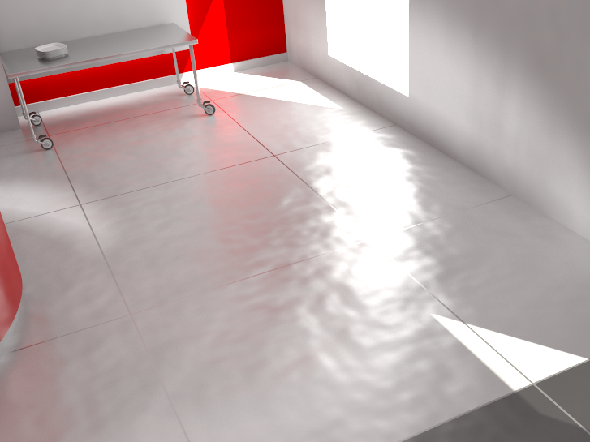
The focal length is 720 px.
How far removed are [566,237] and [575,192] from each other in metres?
0.27

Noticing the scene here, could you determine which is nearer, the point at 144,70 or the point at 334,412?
the point at 334,412

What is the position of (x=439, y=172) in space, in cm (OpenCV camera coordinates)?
(104, -35, 518)

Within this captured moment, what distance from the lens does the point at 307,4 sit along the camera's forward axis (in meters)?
6.98

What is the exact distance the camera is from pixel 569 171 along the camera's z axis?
13.9 feet

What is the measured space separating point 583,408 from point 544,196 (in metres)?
1.77

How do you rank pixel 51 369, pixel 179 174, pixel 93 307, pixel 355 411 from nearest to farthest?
1. pixel 355 411
2. pixel 51 369
3. pixel 93 307
4. pixel 179 174

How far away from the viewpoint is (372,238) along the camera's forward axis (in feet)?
14.6

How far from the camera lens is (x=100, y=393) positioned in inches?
134

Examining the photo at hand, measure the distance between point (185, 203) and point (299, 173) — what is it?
885 millimetres

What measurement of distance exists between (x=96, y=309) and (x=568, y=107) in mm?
2908

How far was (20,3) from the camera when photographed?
20.4ft

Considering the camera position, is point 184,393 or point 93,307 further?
point 93,307

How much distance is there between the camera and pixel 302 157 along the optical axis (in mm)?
5580

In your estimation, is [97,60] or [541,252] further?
[97,60]

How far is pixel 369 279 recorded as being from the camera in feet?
13.3

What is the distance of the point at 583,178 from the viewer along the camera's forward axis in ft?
13.6

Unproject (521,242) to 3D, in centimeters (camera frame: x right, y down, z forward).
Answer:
(136, 13, 427)

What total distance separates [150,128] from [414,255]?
3.05 m

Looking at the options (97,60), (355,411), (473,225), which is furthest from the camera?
(97,60)

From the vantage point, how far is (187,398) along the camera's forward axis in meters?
3.33

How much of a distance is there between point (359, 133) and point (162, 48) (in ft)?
5.88

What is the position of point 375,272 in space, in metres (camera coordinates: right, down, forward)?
(0.46, 0.29, 4.12)
